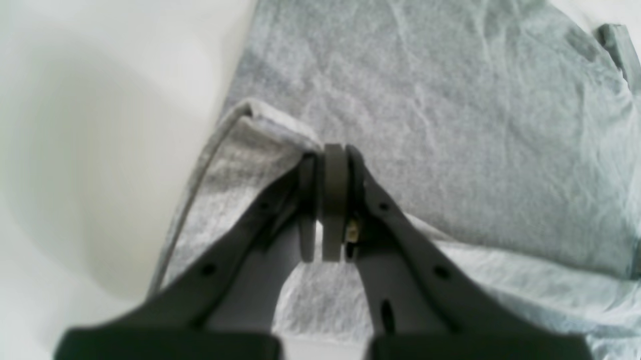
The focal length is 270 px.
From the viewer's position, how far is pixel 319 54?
8.22 inches

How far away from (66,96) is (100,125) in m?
0.025

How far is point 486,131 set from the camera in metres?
0.261

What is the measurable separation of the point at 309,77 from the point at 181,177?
114 mm

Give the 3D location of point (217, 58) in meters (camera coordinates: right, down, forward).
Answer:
(-0.073, -0.084, 0.182)

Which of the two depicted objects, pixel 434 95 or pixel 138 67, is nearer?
pixel 138 67

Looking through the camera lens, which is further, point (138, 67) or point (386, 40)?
point (386, 40)

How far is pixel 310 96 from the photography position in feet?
0.666

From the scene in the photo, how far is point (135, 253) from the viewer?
0.490ft

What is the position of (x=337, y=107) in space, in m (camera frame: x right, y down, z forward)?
(0.009, -0.058, 0.211)

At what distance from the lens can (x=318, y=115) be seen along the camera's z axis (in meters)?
0.204

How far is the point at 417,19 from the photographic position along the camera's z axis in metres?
0.241

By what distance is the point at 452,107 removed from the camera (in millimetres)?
249

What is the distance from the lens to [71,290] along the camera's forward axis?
13.8cm

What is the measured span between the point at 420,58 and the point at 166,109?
206 millimetres

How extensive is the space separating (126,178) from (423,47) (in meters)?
0.248

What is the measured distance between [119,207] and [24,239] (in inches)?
1.76

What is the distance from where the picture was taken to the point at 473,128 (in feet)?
0.839

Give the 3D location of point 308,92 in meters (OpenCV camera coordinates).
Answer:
(-0.013, -0.067, 0.203)

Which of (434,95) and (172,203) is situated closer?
(172,203)

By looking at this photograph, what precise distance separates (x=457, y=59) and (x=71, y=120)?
0.977 feet
